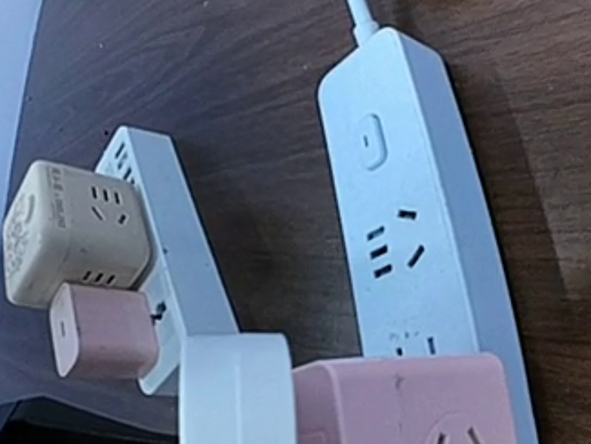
Is the separation between point (30,108) and the camera under 900 mm? True or false?
True

Tell me how far into the scene point (135,383) sits, measured from the camera. (in millimeters)
Roughly 354 mm

Any idea how far point (219,60) is from point (135,383)? (in millimeters)
Roughly 196 mm

